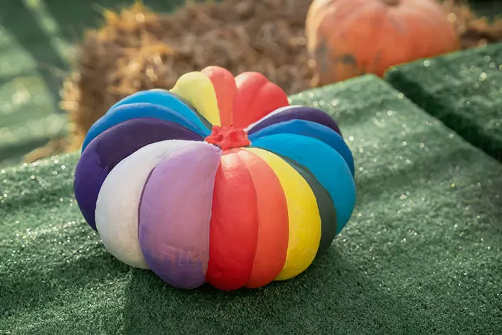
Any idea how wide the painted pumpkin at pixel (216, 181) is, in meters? About 0.295m across.
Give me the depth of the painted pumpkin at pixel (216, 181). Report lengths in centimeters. Its depth is about 88.3cm.
